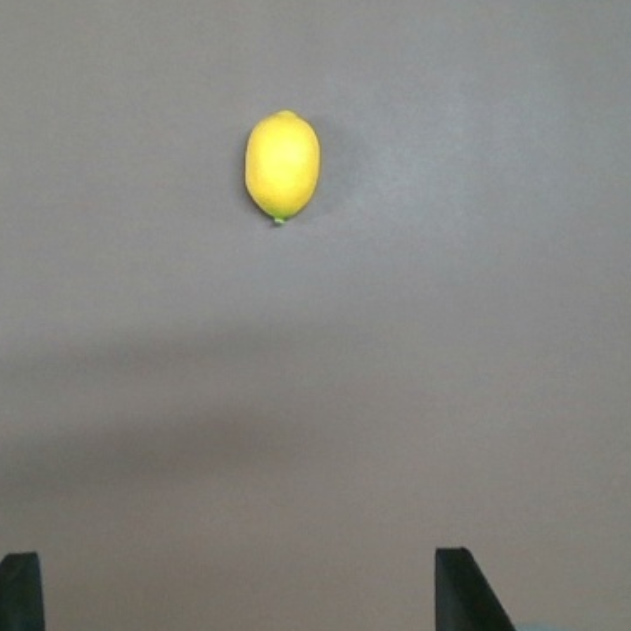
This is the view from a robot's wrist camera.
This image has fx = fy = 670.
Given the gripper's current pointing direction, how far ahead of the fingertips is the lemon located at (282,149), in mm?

396 millimetres

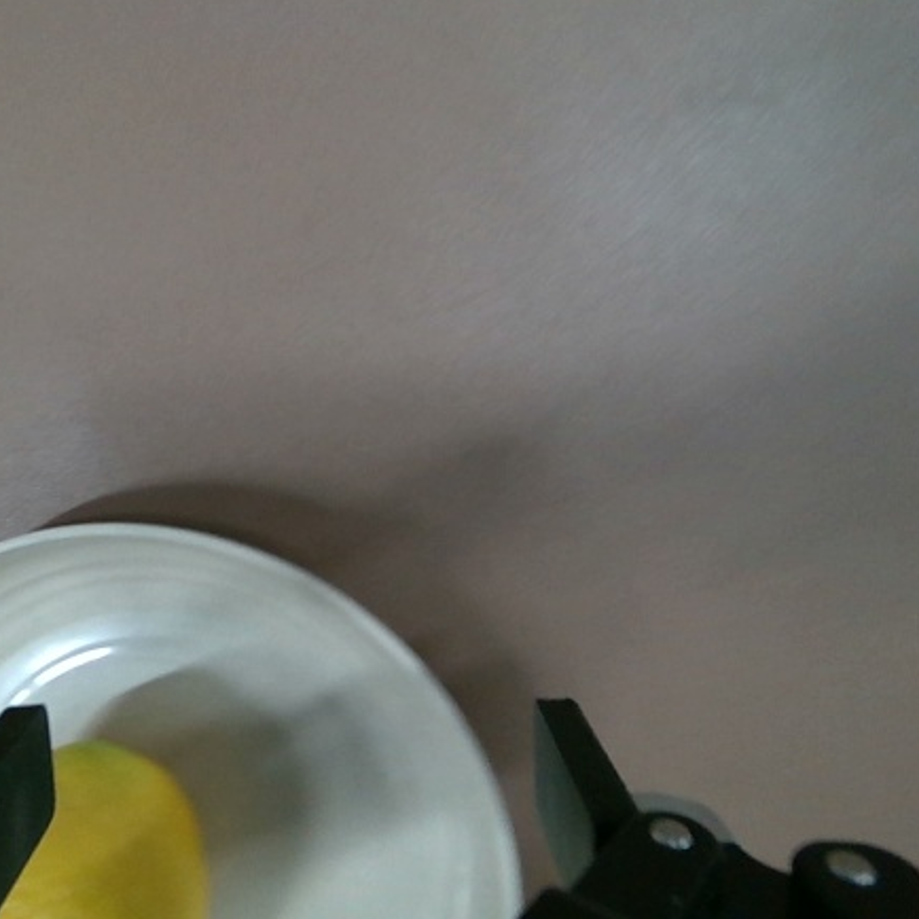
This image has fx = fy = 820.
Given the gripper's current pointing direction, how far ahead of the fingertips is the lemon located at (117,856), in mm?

24 millimetres

